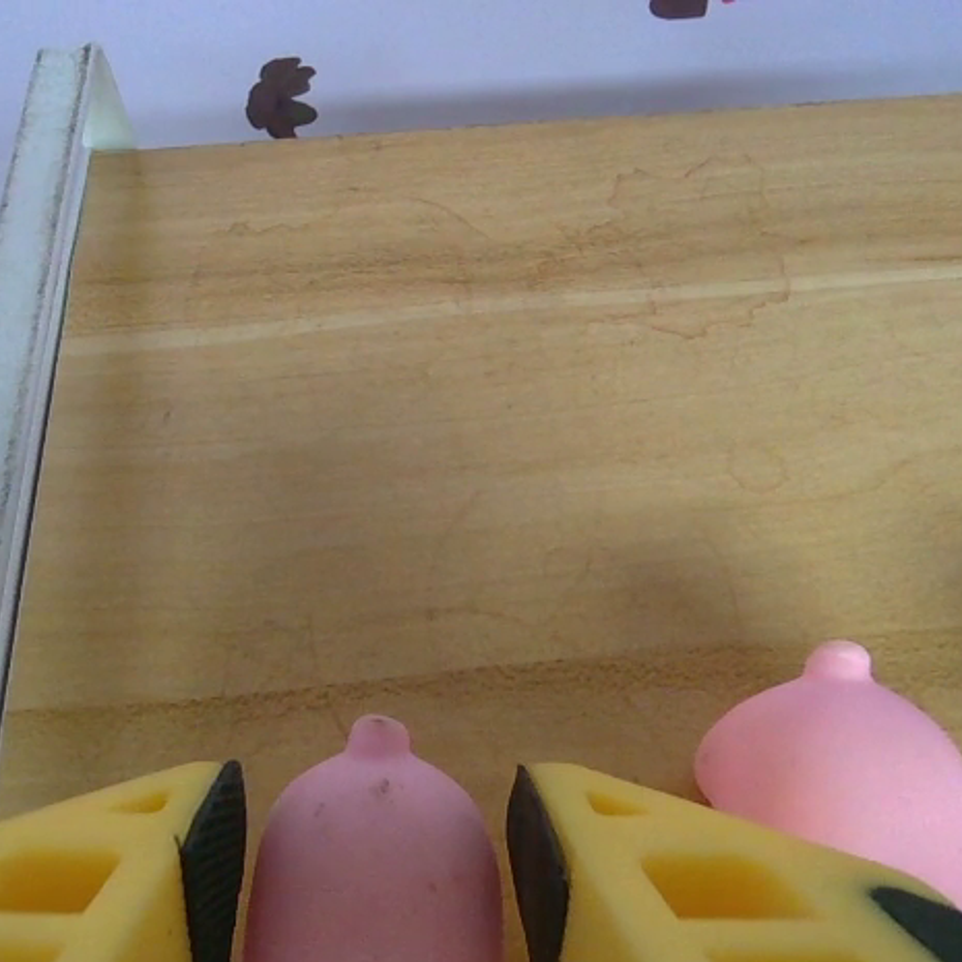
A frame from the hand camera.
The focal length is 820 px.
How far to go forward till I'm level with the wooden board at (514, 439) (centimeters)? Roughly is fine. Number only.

6

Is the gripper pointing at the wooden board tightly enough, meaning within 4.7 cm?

yes

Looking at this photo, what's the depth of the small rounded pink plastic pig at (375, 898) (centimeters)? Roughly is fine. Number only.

9

